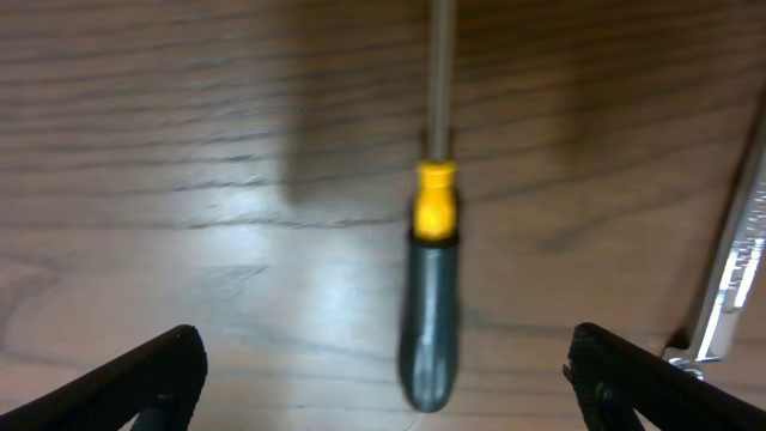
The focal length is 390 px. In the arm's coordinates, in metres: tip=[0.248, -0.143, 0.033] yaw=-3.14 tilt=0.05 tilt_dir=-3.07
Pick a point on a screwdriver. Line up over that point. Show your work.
Screwdriver: at (429, 328)
Going straight down, the gripper lands at: (373, 255)
Gap right in the image ≈ 0.019 m
Gap up in the image ≈ -0.020 m
Image right, in the arm's axes = (cos(yaw), sin(yaw)) = (cos(-3.14), sin(-3.14)) = (-1.000, -0.002)
Image up, in the arm's axes = (-sin(yaw), cos(yaw)) = (0.002, -1.000)
Move = gap right · image right + gap up · image up = 0.019 · (-1.000, -0.002) + (-0.020) · (0.002, -1.000) = (-0.019, 0.020) m
Target = tip + move = (0.248, -0.143) + (-0.019, 0.020) = (0.229, -0.123) m
Length of the move = √((-0.019)² + 0.020²) = 0.028 m
Lined up already (within 0.02 m)? 0.028 ≥ 0.02, so no
